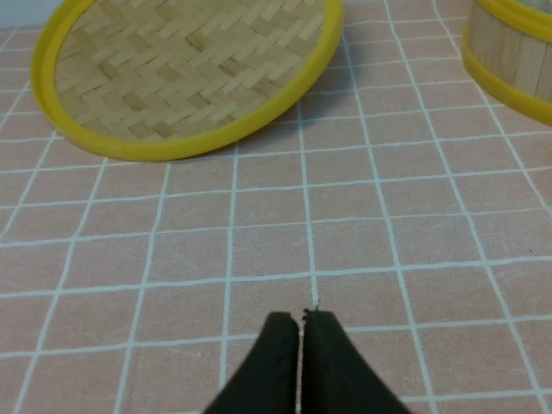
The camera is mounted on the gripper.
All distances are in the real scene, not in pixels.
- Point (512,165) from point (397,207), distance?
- approximately 3.5 in
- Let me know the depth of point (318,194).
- approximately 14.1 in
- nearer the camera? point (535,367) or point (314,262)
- point (535,367)
